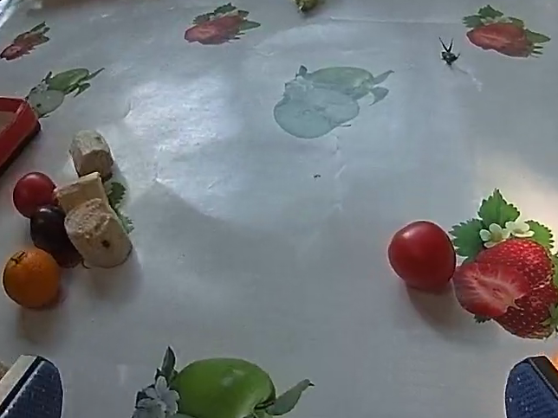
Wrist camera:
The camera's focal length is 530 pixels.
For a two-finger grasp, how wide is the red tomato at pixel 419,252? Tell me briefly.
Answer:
0.032 m
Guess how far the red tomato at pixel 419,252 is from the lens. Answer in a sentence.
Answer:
The red tomato at pixel 419,252 sits about 0.244 m away.
